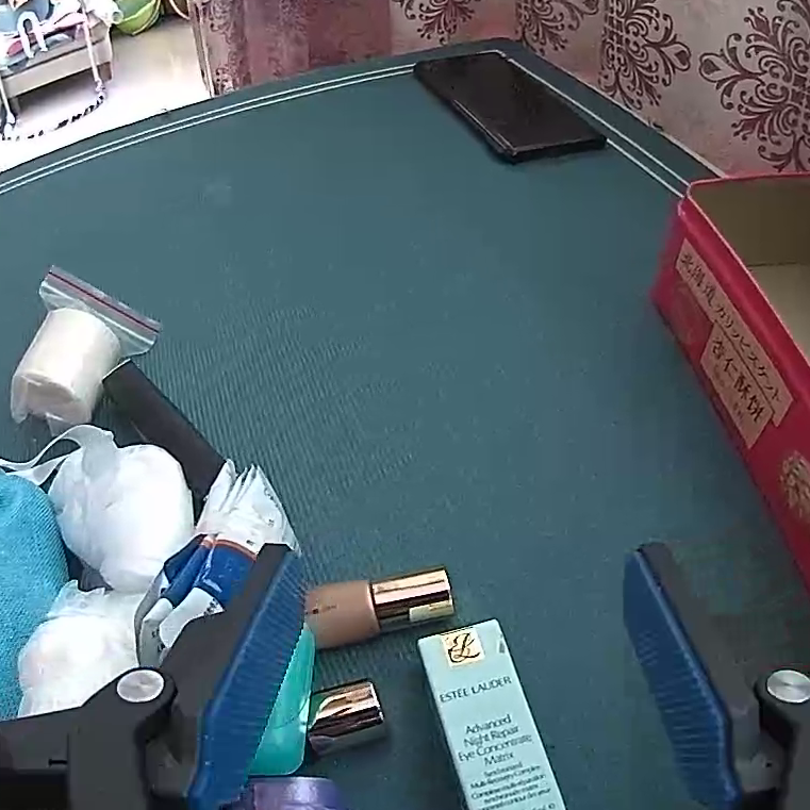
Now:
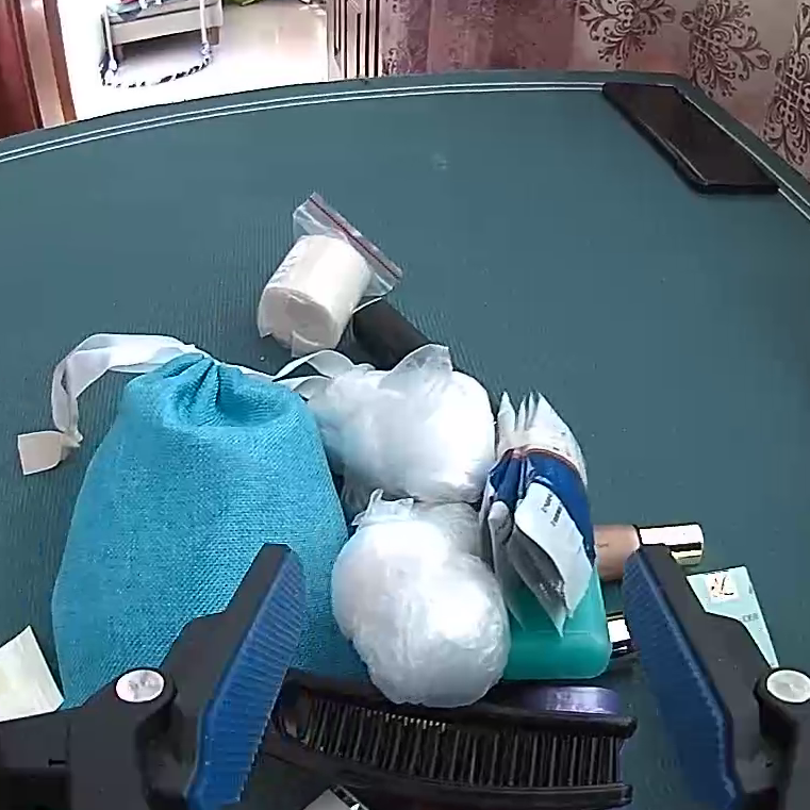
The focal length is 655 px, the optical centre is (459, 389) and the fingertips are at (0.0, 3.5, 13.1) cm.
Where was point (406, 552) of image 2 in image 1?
[66, 654]
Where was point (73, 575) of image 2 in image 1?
out of view
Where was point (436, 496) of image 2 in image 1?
[125, 585]
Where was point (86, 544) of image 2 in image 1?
out of view
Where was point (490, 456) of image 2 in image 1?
[182, 541]
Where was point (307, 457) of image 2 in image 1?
[24, 551]
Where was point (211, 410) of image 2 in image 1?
out of view
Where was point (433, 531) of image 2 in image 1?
[105, 627]
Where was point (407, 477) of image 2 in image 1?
[103, 565]
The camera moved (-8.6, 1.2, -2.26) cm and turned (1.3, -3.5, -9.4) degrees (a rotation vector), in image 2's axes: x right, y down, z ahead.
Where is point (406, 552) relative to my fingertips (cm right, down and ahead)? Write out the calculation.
Same point in image 1: (66, 654)
Lens distortion: too large to triangulate
Depth ≈ 15.5 cm
Right of the camera = (x - centre x) · depth / focal length = (406 - 459) · 15.5 / 655 = -1.3 cm
Down from the camera = (y - centre y) · depth / focal length = (552 - 389) · 15.5 / 655 = 3.9 cm
From the fingertips = (right, down, depth) - fingertips = (-1.3, 3.9, 15.5) - (0.0, 3.5, 13.1) = (-1.3, 0.4, 2.4) cm
Between the fingers? no
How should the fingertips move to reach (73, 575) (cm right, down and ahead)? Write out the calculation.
Same point in image 1: out of view, so can't triangulate
Depth ≈ 16.5 cm
Right of the camera ≈ -11.5 cm
Down from the camera ≈ 5.5 cm
From the fingertips = (right, down, depth) - fingertips = (-11.5, 5.5, 16.5) - (0.0, 3.5, 13.1) = (-11.5, 2.0, 3.4) cm
Between the fingers? no
